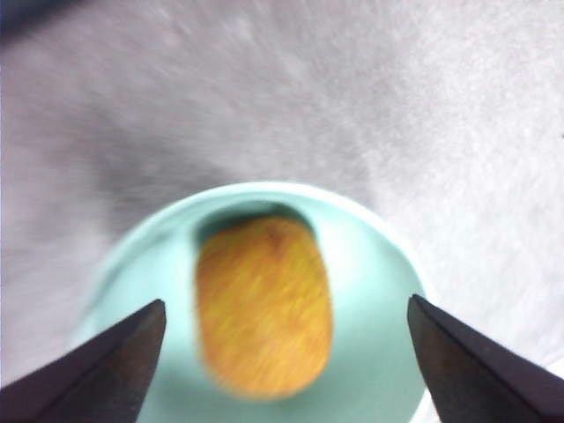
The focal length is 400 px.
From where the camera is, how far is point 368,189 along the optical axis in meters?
0.18

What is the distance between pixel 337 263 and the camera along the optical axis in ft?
0.62

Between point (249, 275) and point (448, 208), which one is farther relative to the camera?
point (448, 208)

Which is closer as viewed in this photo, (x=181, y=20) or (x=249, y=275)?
(x=249, y=275)

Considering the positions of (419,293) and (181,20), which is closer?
(181,20)

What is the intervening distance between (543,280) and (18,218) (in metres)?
0.25

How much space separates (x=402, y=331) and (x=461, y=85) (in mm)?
117

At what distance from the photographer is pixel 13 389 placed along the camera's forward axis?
2.97 inches

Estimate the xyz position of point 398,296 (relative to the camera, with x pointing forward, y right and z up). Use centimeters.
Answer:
(19.6, 5.4, -4.1)

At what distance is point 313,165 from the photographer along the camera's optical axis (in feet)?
0.59

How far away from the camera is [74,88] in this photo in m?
0.17

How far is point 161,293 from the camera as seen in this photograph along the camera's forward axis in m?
0.18

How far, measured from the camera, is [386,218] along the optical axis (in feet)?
0.62

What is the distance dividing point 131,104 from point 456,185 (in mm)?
150

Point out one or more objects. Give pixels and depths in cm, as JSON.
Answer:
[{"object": "bowl", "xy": [379, 353], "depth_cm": 19.5}, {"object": "yellowish fruit", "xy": [265, 304], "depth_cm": 14.3}]

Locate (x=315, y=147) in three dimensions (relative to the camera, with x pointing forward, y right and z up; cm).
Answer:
(17.9, 1.2, 2.9)

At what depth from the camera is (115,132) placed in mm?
171
